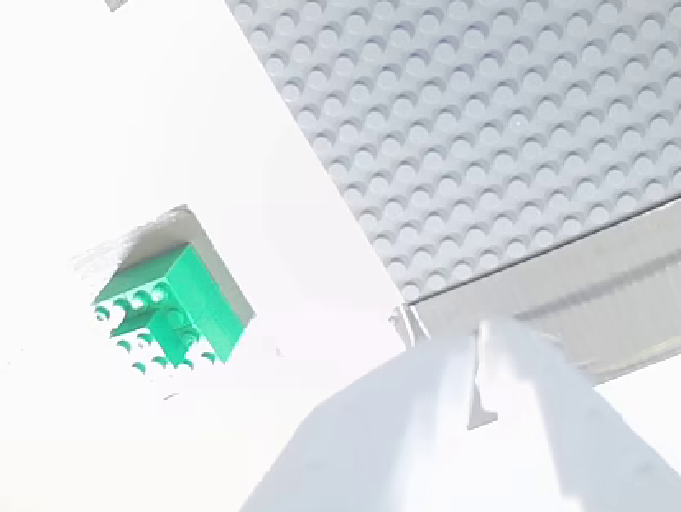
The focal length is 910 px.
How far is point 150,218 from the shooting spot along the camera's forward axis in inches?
10.30

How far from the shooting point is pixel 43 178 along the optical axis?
264 millimetres

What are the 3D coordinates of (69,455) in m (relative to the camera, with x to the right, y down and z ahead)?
(-0.105, 0.079, 0.322)

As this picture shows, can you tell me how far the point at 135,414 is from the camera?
0.992 ft

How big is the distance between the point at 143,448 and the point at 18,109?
12.9 centimetres

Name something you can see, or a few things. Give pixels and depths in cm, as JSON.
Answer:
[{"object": "green brick", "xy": [168, 307], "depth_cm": 25.0}]

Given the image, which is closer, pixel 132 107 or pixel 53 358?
pixel 132 107

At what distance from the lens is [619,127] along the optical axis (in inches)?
8.52

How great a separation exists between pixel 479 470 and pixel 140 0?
7.10 inches

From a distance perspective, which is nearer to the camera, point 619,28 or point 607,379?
point 619,28

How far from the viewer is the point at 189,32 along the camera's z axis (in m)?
0.230

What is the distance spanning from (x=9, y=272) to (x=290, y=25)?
0.445 ft

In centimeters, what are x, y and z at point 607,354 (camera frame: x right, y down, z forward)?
(7.6, 3.0, 25.0)

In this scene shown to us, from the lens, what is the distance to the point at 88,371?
0.976ft

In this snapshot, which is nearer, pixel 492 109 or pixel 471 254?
pixel 492 109

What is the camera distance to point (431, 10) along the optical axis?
0.212 meters

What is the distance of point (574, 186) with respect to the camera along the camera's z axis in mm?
227

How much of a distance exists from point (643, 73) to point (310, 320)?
120 millimetres
